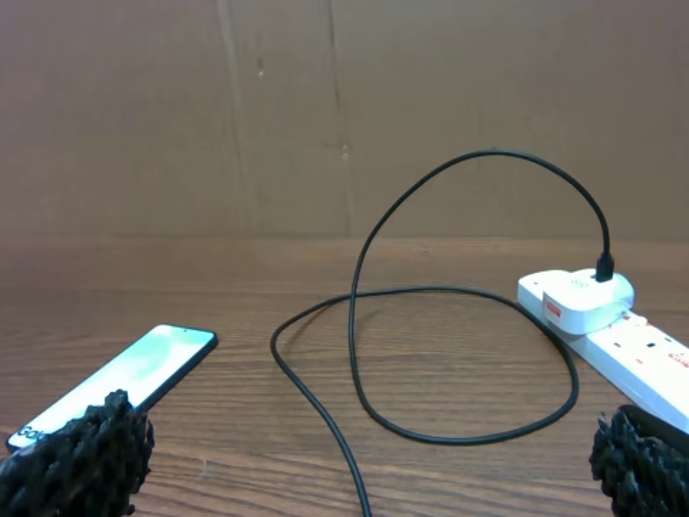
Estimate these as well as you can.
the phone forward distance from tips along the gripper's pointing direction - 10.0 in
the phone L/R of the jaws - Left
